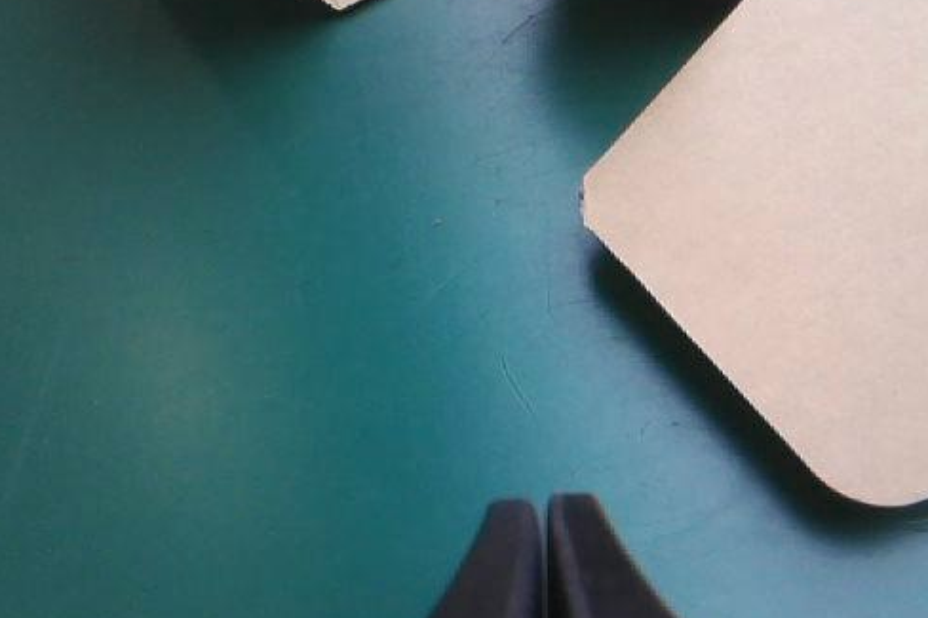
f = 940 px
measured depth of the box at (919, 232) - 10.3 in
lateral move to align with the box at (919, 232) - 4.2 in to the right
